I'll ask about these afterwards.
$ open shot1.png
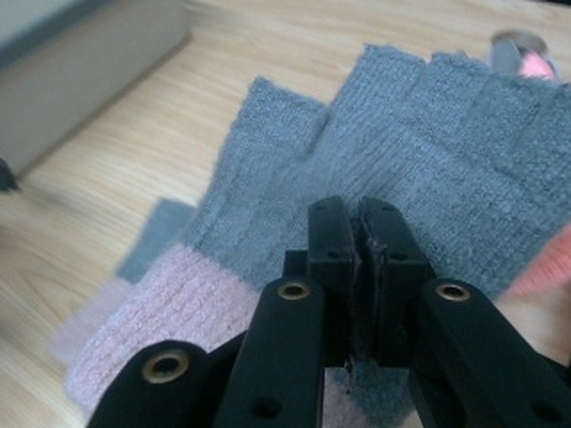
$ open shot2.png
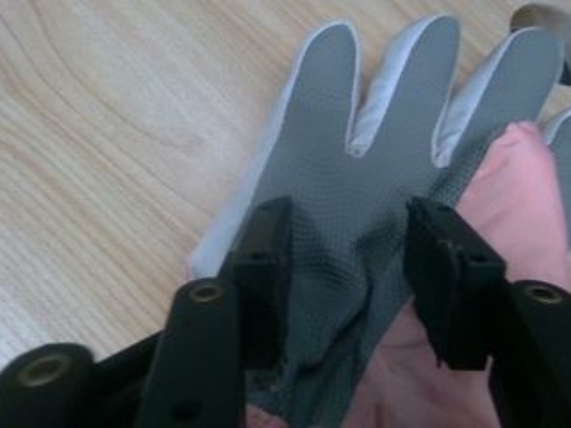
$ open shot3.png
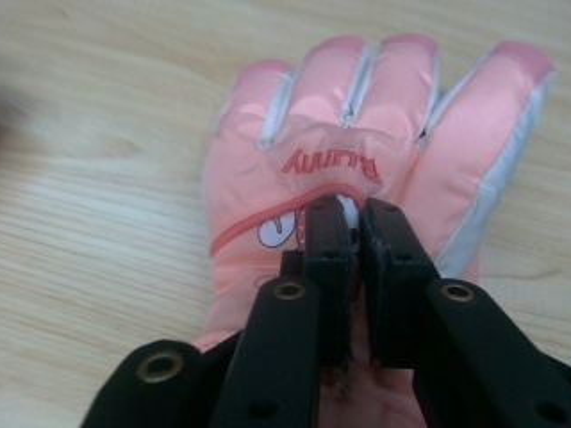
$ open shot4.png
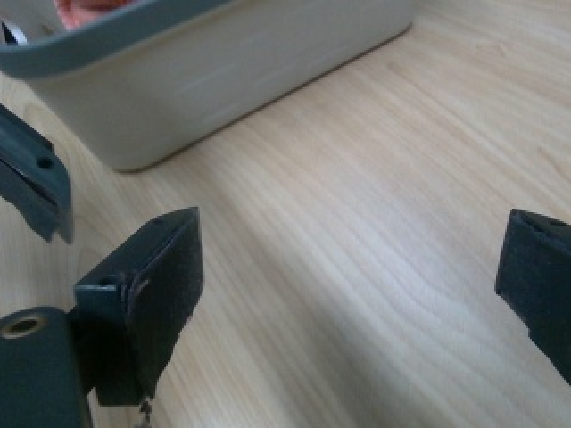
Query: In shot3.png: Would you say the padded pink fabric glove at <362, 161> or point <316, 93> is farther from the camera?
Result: Point <316, 93>
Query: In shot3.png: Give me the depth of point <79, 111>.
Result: About 0.173 metres
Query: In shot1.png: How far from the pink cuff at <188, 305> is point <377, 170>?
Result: About 0.063 metres
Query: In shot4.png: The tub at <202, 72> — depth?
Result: About 0.218 metres
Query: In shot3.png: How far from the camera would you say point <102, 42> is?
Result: About 0.192 metres
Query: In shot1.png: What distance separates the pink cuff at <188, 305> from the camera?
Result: About 0.107 metres
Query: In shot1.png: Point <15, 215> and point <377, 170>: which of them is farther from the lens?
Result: Point <15, 215>
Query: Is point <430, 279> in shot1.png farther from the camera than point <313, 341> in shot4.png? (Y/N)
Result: N
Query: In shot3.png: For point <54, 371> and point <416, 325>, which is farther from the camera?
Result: Point <54, 371>
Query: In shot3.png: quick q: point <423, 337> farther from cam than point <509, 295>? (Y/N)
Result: N
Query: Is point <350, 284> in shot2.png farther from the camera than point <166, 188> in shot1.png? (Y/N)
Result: N
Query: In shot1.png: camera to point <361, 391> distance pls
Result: About 0.086 metres
